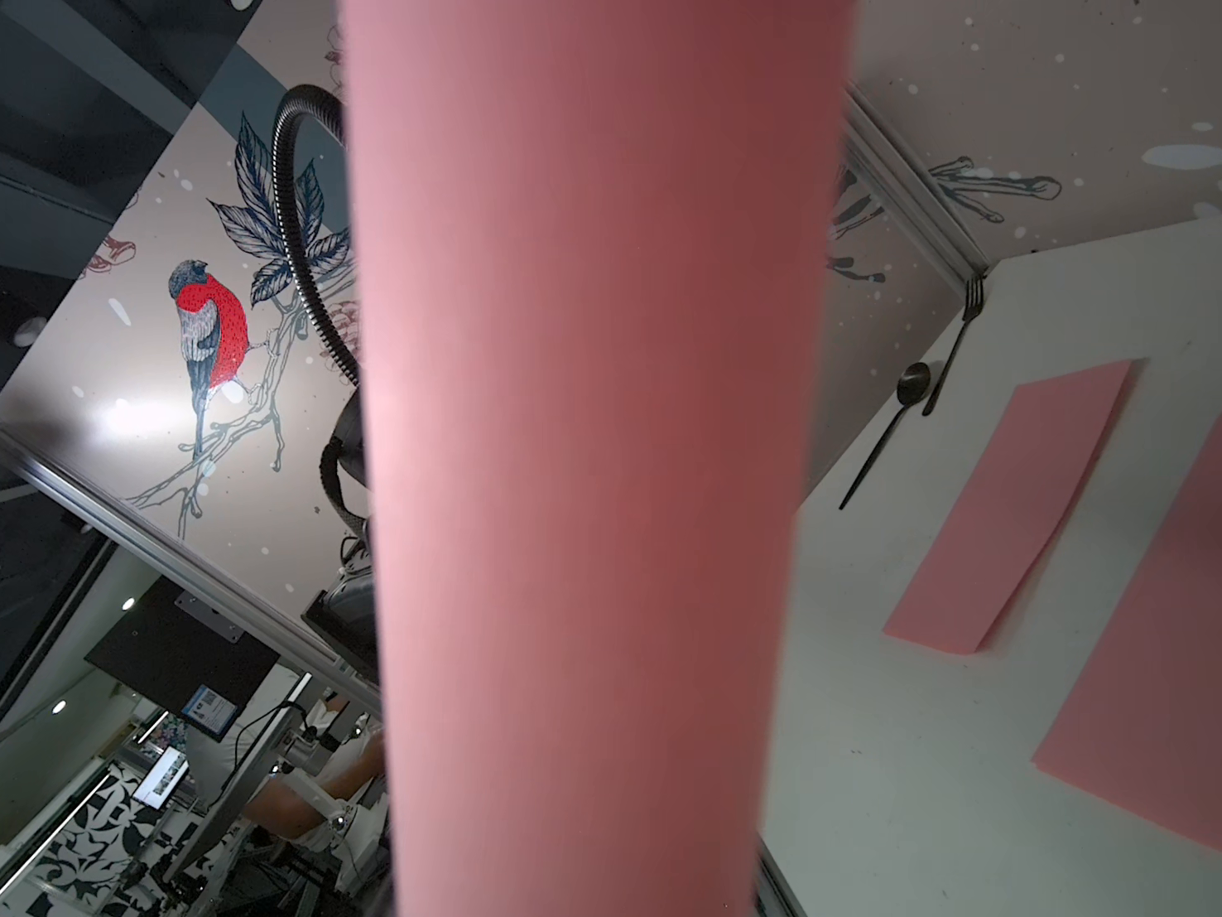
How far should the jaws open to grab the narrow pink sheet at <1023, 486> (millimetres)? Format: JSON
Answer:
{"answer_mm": 96}
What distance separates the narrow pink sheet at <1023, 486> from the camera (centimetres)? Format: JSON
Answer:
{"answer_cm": 52.8}
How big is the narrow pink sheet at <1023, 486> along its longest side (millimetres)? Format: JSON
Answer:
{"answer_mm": 305}
